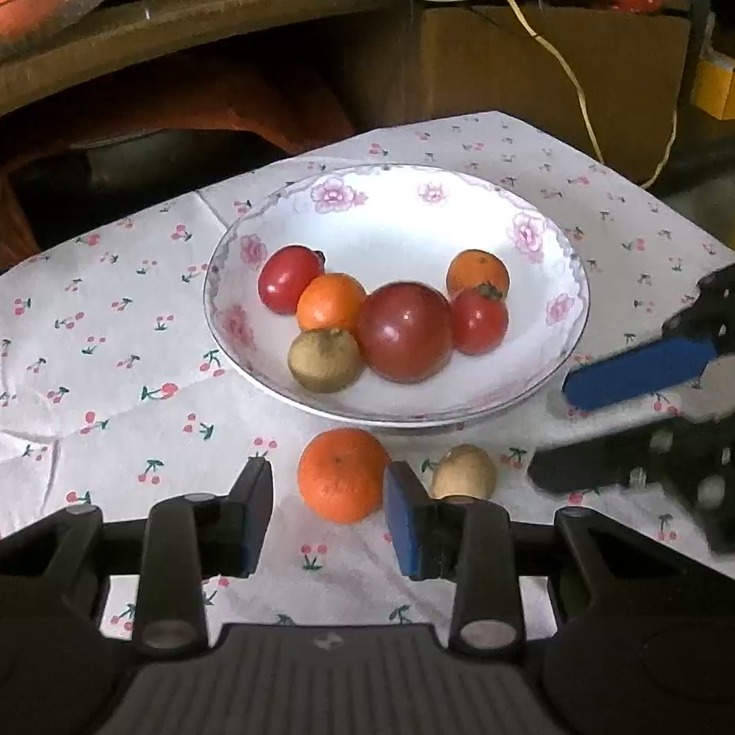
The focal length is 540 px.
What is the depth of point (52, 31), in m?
0.259
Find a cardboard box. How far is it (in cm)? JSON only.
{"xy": [727, 89], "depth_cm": 77.6}
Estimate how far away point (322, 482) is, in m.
0.192
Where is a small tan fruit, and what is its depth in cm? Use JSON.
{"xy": [463, 471], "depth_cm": 19.3}
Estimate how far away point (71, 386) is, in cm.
25.5
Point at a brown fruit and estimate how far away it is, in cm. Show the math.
Position in the image: (323, 360)
Edges: (288, 364), (362, 358)
Size in the image = √((362 − 288)² + (364 − 358)²) = 74 px
Actual size ≈ 3.1 cm
Depth = focal length × actual size ÷ size in the image = 540 × 3.1 ÷ 74 = 22.6 cm
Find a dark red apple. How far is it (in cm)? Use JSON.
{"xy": [405, 333], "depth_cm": 21.7}
